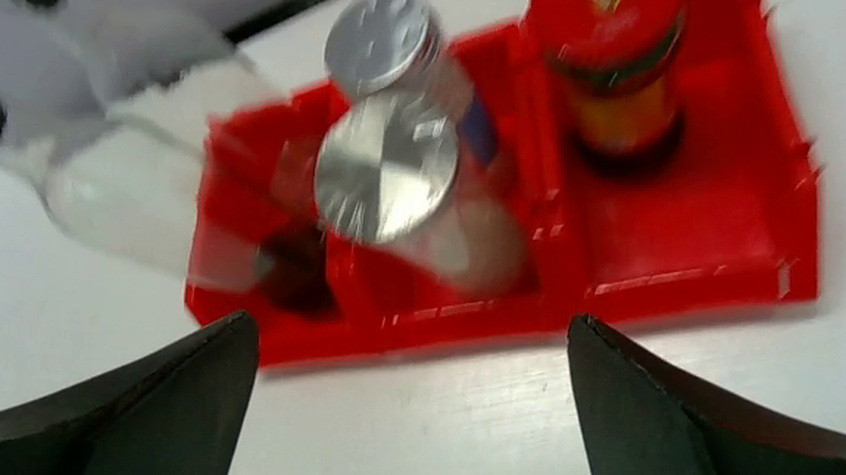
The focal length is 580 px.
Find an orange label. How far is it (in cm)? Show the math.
Pixel: (618, 124)
Edge pixels: (577, 121), (675, 112)
Size in the image = √((675 − 577)² + (121 − 112)²) = 98 px
Real size ≈ 5.3 cm
Depth = focal length × real size ÷ size in the image = 580 × 5.3 ÷ 98 = 31.4 cm
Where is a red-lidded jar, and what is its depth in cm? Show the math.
Pixel: (605, 16)
Edge pixels: (540, 46), (675, 49)
Size in the image = √((675 − 540)² + (49 − 46)²) = 135 px
Real size ≈ 5.9 cm
Depth = focal length × real size ÷ size in the image = 580 × 5.9 ÷ 135 = 25.3 cm
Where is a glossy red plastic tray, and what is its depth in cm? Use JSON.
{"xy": [717, 230], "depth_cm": 32.7}
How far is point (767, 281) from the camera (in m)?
0.280
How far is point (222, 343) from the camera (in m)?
0.126
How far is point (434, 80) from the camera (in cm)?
28.4
